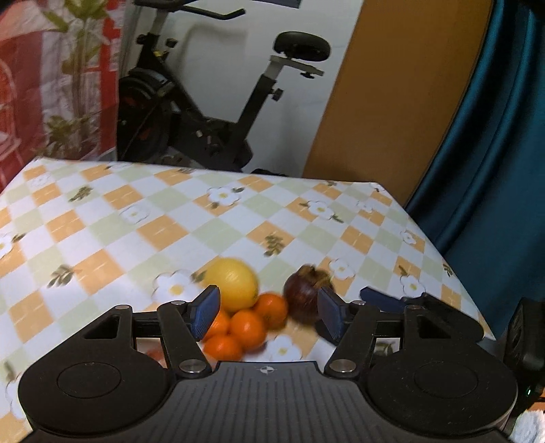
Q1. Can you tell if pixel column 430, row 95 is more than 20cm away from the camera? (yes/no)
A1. Yes.

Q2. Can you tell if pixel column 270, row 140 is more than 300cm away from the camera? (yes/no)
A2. No.

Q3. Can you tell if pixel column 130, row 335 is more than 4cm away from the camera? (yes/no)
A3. Yes.

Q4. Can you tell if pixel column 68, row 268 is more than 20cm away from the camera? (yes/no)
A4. Yes.

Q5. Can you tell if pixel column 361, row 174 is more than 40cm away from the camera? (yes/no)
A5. Yes.

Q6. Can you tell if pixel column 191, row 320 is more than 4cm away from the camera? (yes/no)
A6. Yes.

